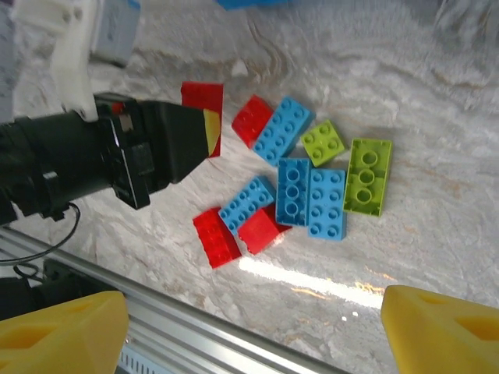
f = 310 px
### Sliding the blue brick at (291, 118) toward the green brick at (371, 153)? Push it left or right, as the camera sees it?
right

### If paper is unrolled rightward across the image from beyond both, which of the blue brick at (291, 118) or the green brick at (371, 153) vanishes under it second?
the green brick

